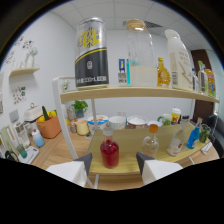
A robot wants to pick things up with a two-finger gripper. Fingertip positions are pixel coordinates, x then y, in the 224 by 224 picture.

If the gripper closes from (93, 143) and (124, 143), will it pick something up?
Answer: Yes

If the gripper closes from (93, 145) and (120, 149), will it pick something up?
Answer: Yes

